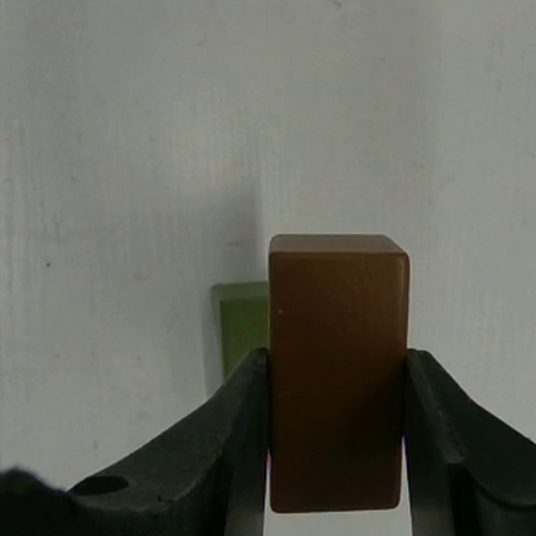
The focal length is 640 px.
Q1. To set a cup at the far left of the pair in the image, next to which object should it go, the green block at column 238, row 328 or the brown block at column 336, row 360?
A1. the green block

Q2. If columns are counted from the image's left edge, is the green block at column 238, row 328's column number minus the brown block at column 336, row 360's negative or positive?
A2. negative

